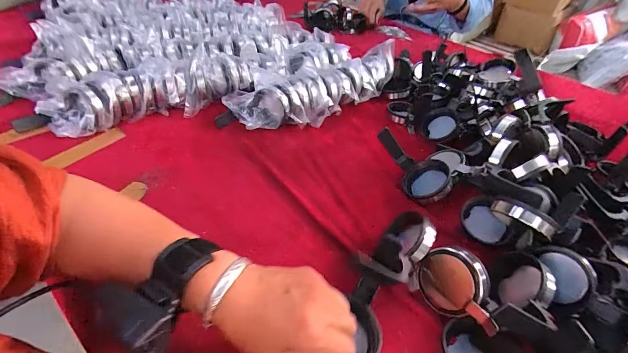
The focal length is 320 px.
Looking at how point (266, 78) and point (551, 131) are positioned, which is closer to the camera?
point (551, 131)

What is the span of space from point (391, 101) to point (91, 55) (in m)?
0.61

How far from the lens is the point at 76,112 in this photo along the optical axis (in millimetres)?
537

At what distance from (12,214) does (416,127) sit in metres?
0.60

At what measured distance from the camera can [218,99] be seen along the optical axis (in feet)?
2.09

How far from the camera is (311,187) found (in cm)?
46.7

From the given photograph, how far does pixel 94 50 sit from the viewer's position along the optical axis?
63.9 cm

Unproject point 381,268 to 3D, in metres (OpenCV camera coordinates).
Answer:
(0.067, 0.092, 0.325)

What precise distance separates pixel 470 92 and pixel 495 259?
0.37 m

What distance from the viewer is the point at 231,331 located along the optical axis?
0.24 metres

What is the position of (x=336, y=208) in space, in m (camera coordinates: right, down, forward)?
(0.031, 0.044, 0.449)

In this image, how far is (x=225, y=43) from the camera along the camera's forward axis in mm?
746

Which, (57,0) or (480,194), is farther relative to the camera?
(57,0)

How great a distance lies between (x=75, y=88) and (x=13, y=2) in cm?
81.0

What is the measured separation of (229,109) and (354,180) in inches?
11.08

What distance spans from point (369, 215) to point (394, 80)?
475 millimetres

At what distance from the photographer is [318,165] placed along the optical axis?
51.3cm

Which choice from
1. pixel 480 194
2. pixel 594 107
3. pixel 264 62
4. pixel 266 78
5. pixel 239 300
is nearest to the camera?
pixel 239 300

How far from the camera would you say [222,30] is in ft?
2.72

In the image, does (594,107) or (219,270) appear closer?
(219,270)

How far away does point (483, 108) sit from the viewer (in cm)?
59.9

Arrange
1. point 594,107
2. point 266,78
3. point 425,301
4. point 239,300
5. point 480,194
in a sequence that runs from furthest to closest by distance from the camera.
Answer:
point 594,107
point 266,78
point 480,194
point 425,301
point 239,300

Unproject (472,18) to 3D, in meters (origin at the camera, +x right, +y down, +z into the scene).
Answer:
(0.563, -0.559, 1.149)
